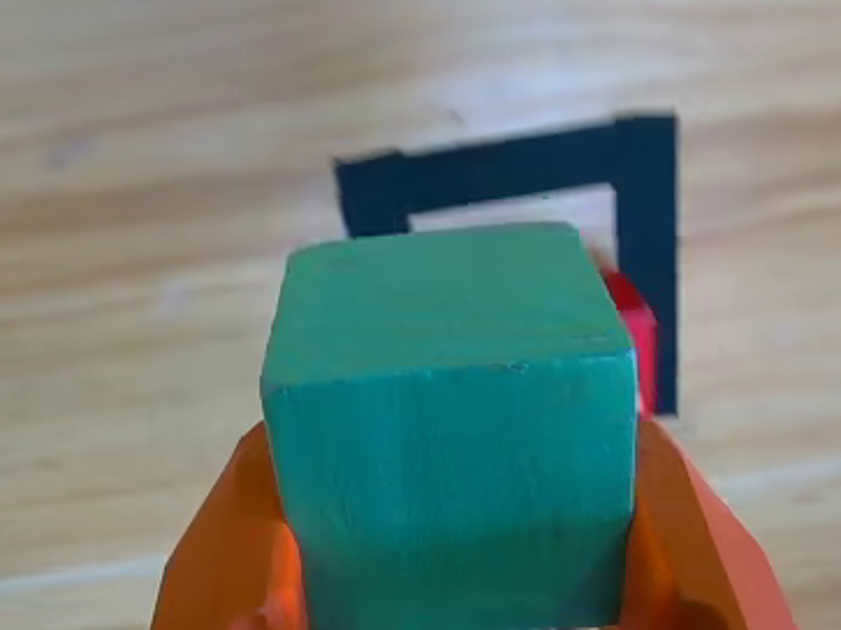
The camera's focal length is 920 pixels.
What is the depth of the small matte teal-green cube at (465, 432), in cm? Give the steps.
Real size ≈ 4.2 cm
Edges: (271, 450), (636, 418)
Size in the image = √((636 − 271)² + (450 − 418)²) = 366 px
Distance from the camera = focal length × real size ÷ size in the image = 920 × 4.2 ÷ 366 = 10.6 cm
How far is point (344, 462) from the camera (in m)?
0.107
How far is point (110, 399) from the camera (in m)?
0.300
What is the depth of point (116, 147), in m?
0.266
